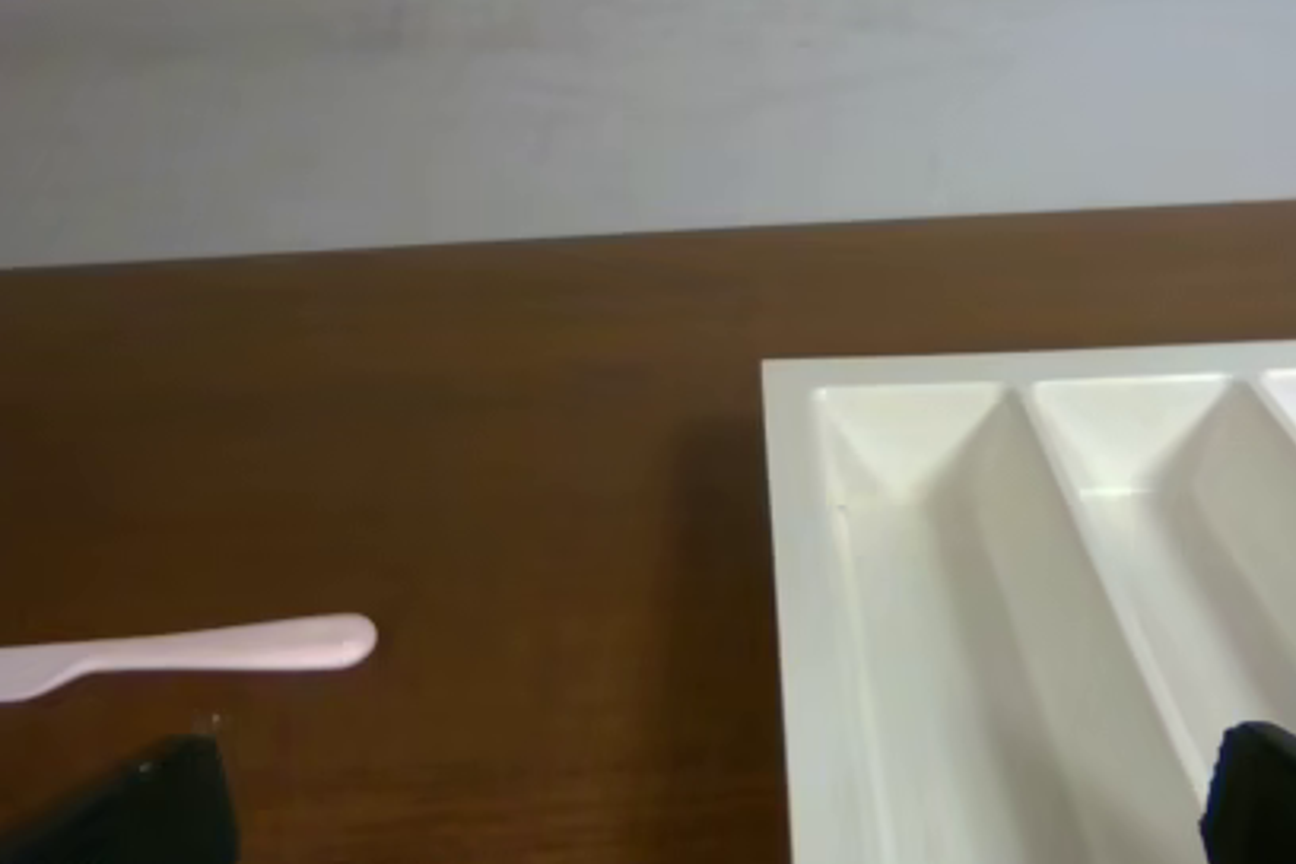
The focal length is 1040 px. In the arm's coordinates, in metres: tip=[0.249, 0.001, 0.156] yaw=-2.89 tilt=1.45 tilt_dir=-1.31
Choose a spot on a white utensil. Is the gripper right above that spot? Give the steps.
White utensil: at (303, 643)
Where the gripper would land: below the picture
Error right in the picture ≈ -0.146 m
Error up in the picture ≈ 0.183 m
Picture right, in the arm's axes = (cos(yaw), sin(yaw)) = (cos(-2.89), sin(-2.89)) = (-0.969, -0.249)
Picture up, in the arm's axes = (-sin(yaw), cos(yaw)) = (0.249, -0.969)
Move = error right × picture right + error up × picture up = -0.146 × (-0.969, -0.249) + 0.183 × (0.249, -0.969) = (0.187, -0.141) m
Target = tip + move = (0.249, 0.001) + (0.187, -0.141) = (0.436, -0.140) m
Length of the move = √(0.187² + (-0.141)²) = 0.234 m
Lined up (within 0.02 m)? 0.234 ≥ 0.02, so no
